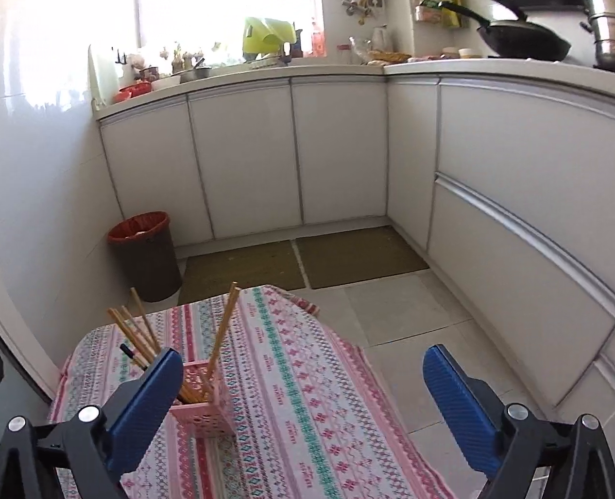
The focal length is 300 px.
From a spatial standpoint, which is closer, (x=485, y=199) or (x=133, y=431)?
(x=133, y=431)

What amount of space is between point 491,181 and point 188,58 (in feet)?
5.41

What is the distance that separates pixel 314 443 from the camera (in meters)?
0.35

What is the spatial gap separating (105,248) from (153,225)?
234 millimetres

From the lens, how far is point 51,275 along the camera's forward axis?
61.5 centimetres

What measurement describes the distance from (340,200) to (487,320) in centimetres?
82.1

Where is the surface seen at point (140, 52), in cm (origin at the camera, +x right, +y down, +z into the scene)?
(-93.8, -114.2, 122.9)

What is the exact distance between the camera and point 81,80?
75.9 centimetres

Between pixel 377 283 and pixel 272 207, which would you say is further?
pixel 272 207

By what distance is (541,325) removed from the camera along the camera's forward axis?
0.53 m

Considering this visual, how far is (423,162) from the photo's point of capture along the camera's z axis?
983mm

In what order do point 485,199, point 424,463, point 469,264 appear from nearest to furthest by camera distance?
point 424,463, point 485,199, point 469,264

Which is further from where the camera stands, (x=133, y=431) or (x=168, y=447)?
(x=168, y=447)

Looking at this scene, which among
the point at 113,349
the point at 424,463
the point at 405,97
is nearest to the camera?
the point at 424,463

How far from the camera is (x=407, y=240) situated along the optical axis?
132.8 centimetres

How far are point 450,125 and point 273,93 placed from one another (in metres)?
0.67

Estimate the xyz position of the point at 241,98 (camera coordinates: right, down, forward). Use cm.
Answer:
(-25.2, -59.0, 104.0)

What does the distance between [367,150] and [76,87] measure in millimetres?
1232

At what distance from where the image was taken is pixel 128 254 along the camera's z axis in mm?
960

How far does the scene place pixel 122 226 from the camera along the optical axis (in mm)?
1054

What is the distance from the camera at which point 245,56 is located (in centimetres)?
143.7

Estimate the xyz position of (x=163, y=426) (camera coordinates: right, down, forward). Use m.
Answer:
(-0.229, 0.279, 0.375)

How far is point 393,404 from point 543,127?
0.73m
